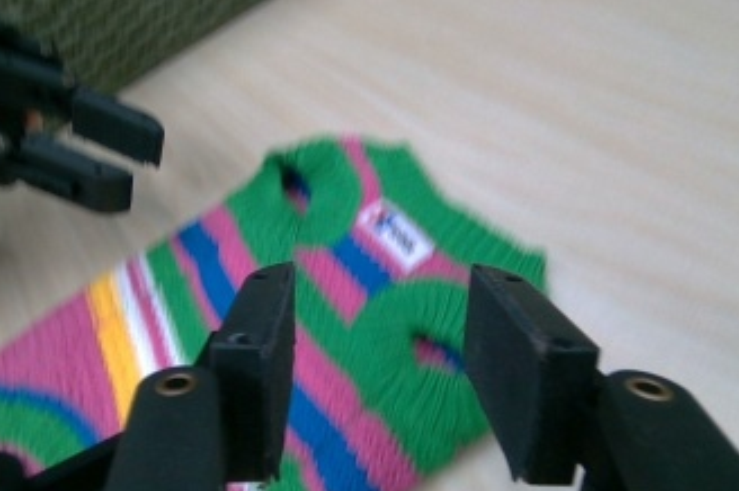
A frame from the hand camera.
What is the camera-frame offset (left/right, up/down, forward/back) of the white label at 384,224 relative to the knitted garment at 339,210? Report lengths in cm. Positive means right and down and forward.
Answer:
(2.0, 0.7, -1.0)
With the gripper camera view in mind, would the white label be narrower than 3 centimeters? Reply YES or NO.
Answer:
YES
